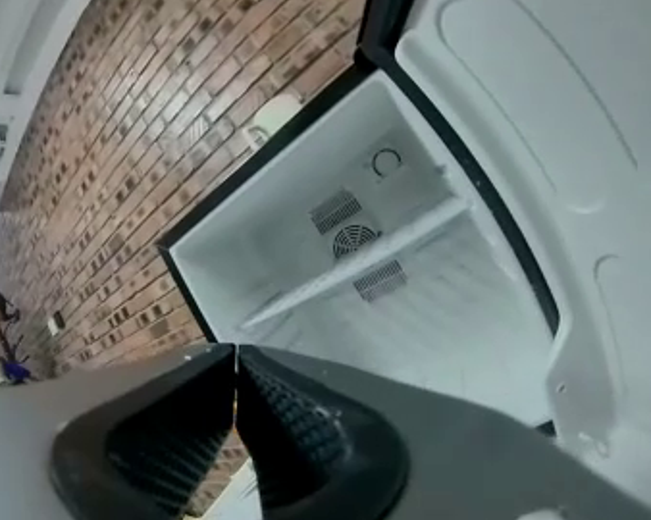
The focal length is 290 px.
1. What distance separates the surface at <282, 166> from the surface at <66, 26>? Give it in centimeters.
146.8 cm
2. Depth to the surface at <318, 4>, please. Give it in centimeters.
53.1 cm
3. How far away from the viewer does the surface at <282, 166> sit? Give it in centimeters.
32.8 cm
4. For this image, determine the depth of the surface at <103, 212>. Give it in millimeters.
868 mm
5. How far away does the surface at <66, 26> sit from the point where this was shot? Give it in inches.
27.4 in
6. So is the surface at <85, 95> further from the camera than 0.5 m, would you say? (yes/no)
yes
